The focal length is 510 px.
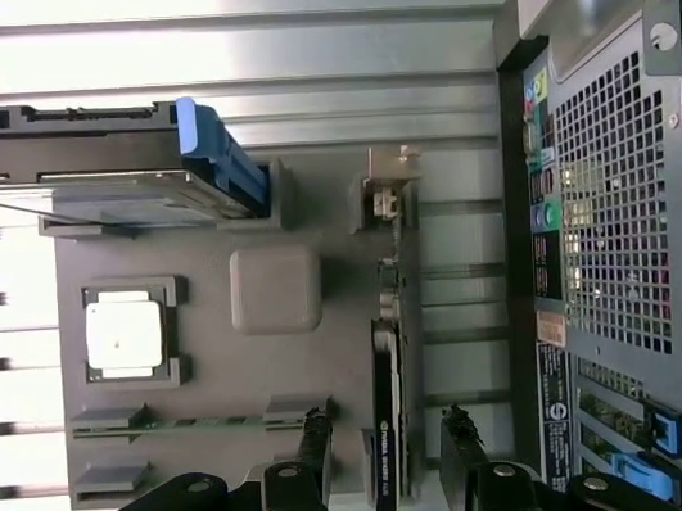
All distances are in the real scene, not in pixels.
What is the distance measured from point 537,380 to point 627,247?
0.406 feet

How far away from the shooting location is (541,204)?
27.8cm

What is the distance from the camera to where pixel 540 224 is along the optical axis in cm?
28.0

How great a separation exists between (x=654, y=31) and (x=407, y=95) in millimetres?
168

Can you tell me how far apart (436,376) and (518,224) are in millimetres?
106

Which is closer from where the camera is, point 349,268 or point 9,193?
point 9,193

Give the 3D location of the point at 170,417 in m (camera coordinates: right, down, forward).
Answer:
(-0.103, 0.098, 0.304)

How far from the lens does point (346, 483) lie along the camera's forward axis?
0.30 meters

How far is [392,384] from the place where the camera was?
0.23m

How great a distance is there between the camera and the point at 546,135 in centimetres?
26.6

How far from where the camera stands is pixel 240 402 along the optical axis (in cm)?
30.5

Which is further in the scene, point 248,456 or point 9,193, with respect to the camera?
point 248,456

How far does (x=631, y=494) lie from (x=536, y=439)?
0.730 ft

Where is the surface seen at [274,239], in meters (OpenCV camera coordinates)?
(-0.040, -0.009, 0.307)

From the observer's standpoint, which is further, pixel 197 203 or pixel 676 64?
pixel 197 203

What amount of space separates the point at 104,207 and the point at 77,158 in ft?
0.21

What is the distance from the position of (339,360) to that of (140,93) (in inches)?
8.00

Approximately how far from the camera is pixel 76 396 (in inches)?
12.00

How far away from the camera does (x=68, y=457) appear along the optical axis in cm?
30.6

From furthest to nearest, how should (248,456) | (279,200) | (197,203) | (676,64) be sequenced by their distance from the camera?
1. (248,456)
2. (279,200)
3. (197,203)
4. (676,64)

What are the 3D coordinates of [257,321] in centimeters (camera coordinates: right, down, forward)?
(-2.7, 2.2, 16.6)

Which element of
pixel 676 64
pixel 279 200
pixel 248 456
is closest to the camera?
pixel 676 64

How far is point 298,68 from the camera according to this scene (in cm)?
31.4
